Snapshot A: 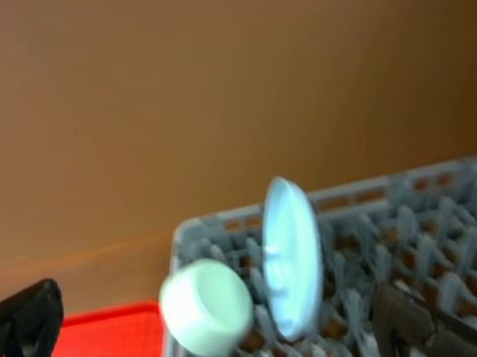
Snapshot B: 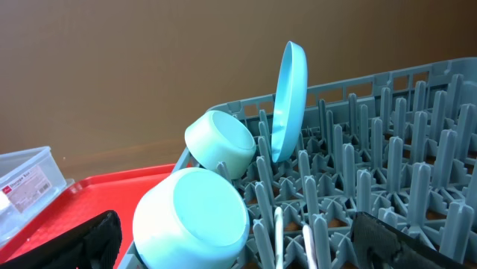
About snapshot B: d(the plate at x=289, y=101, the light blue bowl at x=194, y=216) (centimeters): 17.0
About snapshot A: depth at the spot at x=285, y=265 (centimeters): 40.9
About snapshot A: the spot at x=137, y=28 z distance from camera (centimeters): 42.2
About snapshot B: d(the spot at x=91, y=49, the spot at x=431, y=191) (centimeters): 70.4
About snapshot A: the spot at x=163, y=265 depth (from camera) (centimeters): 57.8
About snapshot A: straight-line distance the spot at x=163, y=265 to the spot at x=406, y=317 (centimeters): 54.2
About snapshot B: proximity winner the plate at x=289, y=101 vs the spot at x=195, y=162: plate at x=289, y=101
